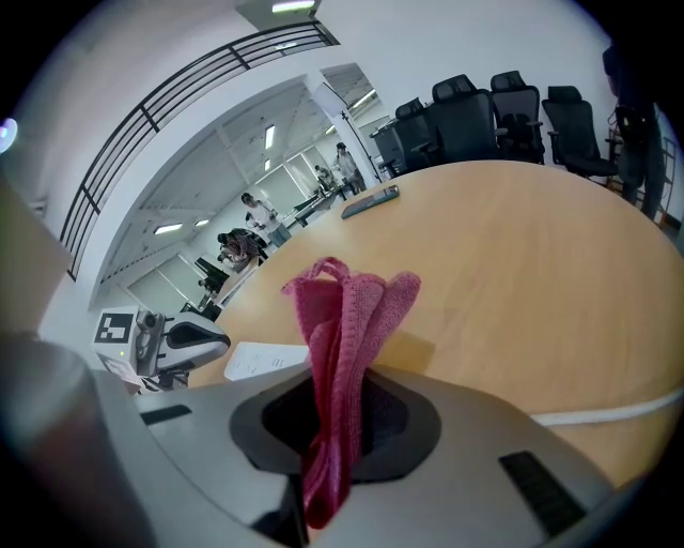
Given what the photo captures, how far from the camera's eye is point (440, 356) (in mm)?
105

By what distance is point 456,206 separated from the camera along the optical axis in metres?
0.217

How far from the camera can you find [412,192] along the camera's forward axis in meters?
0.335

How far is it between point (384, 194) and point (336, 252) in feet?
0.706

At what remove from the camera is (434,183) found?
30.9cm

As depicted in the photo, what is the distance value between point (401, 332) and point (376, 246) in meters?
0.156

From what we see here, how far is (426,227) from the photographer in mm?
221

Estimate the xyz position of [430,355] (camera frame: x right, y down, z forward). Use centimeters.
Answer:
(7.2, 5.9, 11.0)

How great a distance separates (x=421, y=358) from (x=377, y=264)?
138mm

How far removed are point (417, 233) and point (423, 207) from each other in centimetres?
8.8

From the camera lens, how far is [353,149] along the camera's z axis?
2168 millimetres

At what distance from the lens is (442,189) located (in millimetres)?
272

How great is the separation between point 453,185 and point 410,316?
0.307 meters

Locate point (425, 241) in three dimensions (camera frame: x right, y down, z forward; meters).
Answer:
(0.120, -0.053, 0.202)

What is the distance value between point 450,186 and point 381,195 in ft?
0.563

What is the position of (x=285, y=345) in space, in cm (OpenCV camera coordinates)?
(-6.8, 8.4, 19.8)

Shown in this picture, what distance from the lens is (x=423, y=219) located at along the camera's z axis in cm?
23.7

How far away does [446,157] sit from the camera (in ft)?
3.479
